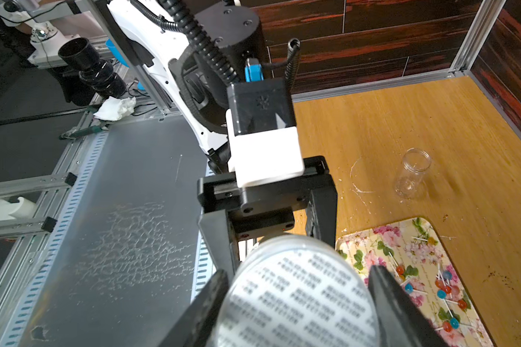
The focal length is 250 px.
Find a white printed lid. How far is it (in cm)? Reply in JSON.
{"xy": [296, 312], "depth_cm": 7.6}
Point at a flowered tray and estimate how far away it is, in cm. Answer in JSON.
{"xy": [402, 246], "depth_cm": 51.8}
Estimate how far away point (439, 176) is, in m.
0.604
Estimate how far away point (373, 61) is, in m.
0.809
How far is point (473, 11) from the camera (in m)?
0.716
